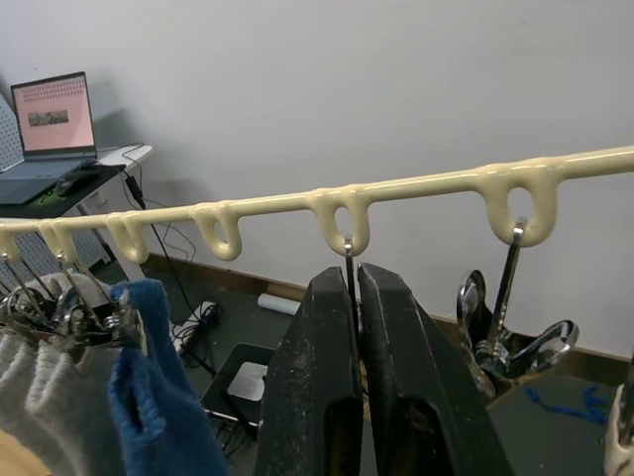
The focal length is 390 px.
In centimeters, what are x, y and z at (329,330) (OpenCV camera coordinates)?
(0.2, 1.7, 6.9)

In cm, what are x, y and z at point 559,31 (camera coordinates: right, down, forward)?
(36.3, -30.6, 57.7)

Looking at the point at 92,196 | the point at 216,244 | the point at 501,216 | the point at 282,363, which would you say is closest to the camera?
the point at 282,363

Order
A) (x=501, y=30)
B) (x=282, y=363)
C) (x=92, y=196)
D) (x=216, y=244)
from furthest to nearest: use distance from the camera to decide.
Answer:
(x=92, y=196) → (x=501, y=30) → (x=216, y=244) → (x=282, y=363)

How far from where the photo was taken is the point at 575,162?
0.286 feet

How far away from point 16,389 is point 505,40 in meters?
0.726

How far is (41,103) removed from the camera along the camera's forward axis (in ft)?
3.546

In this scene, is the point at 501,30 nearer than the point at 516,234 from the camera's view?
No

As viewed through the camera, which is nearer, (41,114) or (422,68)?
(422,68)

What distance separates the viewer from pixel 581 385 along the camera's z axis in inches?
36.23

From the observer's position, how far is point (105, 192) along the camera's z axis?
38.33 inches

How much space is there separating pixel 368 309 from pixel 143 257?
0.099 metres

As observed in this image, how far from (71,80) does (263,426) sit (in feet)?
4.040

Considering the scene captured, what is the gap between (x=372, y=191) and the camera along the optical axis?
0.106 metres

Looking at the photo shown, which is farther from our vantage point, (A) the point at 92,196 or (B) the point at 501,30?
(A) the point at 92,196

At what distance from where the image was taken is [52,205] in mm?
863

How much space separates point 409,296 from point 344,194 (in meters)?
0.038

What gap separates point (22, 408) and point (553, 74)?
74.9 centimetres

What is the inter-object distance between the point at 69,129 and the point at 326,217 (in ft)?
3.921

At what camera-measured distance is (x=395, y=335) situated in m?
0.070

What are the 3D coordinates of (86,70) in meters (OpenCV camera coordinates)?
(-0.647, -0.458, 1.069)

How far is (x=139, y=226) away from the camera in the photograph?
13.3 centimetres

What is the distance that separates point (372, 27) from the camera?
2.255ft
